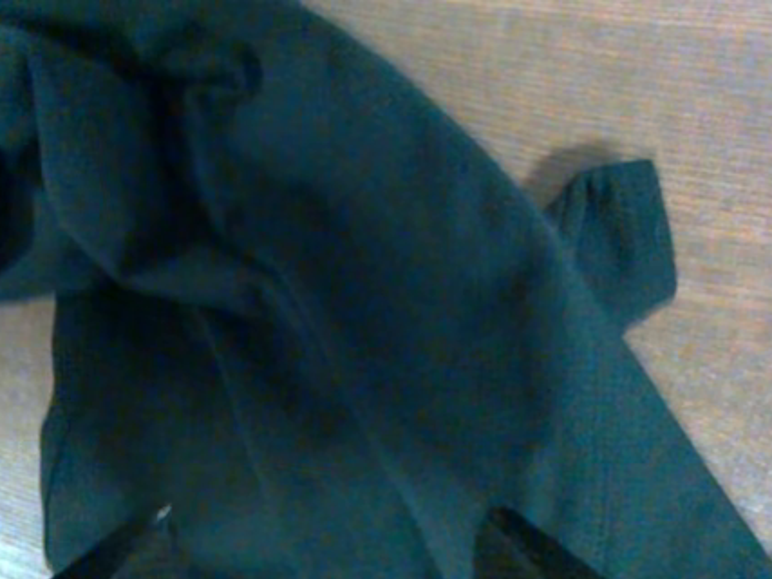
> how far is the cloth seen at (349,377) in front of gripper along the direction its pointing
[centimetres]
About 7.9 cm along the axis.
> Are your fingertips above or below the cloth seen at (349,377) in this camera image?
The fingertips appear below the cloth seen at (349,377) in the camera image.
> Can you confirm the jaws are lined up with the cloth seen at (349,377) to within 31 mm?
Yes
